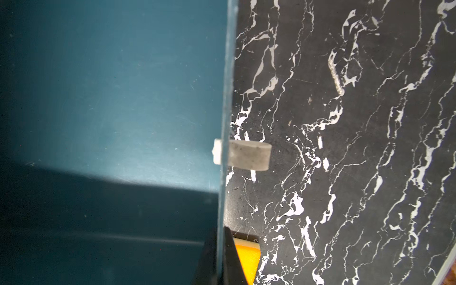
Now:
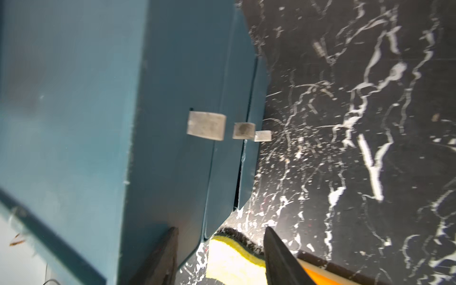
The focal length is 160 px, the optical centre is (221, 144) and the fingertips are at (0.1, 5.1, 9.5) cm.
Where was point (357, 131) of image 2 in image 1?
[244, 129]
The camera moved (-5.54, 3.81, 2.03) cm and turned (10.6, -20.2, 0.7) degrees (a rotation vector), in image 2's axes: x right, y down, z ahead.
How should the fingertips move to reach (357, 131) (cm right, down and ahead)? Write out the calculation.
Same point in image 1: (244, 129)
Lens distortion: small
Without the rotation = (244, 129) rotated by (-10.6, 20.2, -0.7) degrees = (308, 158)
Disparity in x = 308 - 357 = -49 px
Pixels from centre = 308 - 221 = 87 px
Depth = (focal length · move right - pixels from centre · move ahead) / disparity = (160 · (-5.54) - 87 · 2.03) / (-49) = (-886.4 - 176.61) / (-49) = -1063.01 / (-49) = 21.7 cm
Right of the camera ≈ 18.6 cm
Down from the camera ≈ -1.6 cm
Offset = (right, down, depth) - fingertips = (18.6, -1.6, 21.7) - (0.1, 5.1, 9.5) = (18.5, -6.7, 12.2) cm
Between the fingers? no
